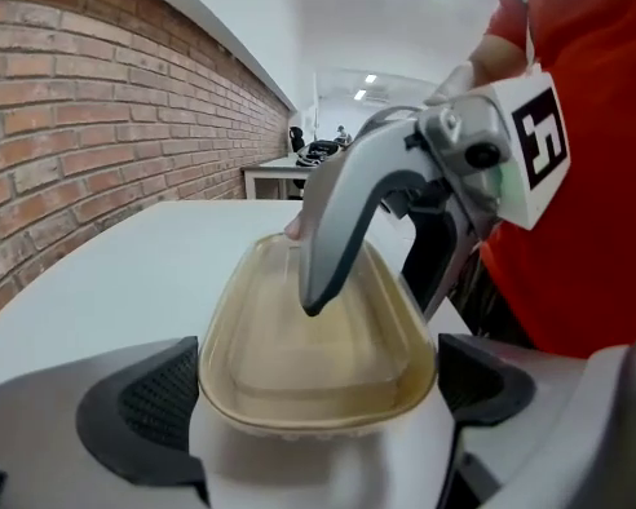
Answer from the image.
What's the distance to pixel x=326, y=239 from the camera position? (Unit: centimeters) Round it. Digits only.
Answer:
11
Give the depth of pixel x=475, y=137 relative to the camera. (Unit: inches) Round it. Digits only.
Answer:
3
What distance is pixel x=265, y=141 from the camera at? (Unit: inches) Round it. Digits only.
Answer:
69
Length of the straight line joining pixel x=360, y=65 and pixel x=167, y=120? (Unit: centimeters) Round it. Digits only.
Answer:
325
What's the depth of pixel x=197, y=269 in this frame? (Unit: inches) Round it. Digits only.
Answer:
9
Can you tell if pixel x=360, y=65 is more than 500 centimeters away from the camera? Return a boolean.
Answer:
false
